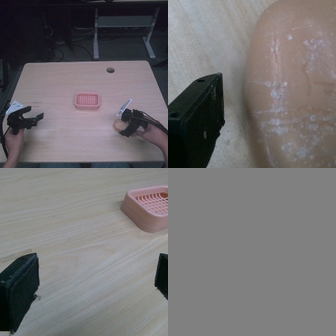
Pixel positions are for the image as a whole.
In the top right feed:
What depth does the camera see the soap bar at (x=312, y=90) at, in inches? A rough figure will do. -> 3 inches
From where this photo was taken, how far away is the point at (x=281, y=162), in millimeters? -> 91 millimeters
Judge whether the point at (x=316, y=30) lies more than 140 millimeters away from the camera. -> No
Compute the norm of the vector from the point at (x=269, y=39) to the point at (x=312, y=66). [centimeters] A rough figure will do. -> 2 centimeters
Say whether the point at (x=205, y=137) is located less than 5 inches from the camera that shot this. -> Yes
